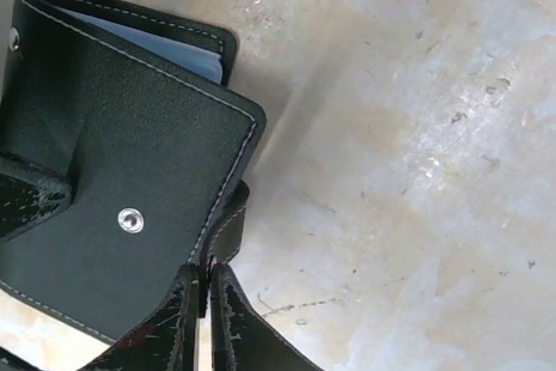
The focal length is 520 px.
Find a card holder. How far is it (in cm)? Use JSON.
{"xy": [121, 116], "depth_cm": 15.4}
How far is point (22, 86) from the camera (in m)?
0.159
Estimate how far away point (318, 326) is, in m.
0.191
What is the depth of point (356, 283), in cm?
18.0
